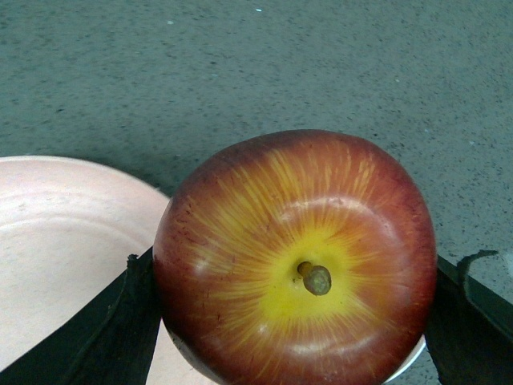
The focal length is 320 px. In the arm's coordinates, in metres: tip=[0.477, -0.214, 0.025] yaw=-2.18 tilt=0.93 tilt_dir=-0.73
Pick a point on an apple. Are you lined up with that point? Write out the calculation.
Apple: at (294, 253)
Going straight down, the gripper lands at: (288, 255)
Gap right in the image ≈ -0.008 m
Gap up in the image ≈ -0.007 m
Image right, in the arm's axes = (cos(yaw), sin(yaw)) = (cos(-2.18), sin(-2.18)) = (-0.572, -0.820)
Image up, in the arm's axes = (-sin(yaw), cos(yaw)) = (0.820, -0.572)
Move = gap right · image right + gap up · image up = -0.008 · (-0.572, -0.820) + (-0.007) · (0.820, -0.572) = (-0.001, 0.011) m
New position = tip + move = (0.477, -0.214) + (-0.001, 0.011) = (0.476, -0.203) m
Length of the move = √((-0.001)² + 0.011²) = 0.011 m
Lined up (within 0.02 m)? 0.011 < 0.02, so yes
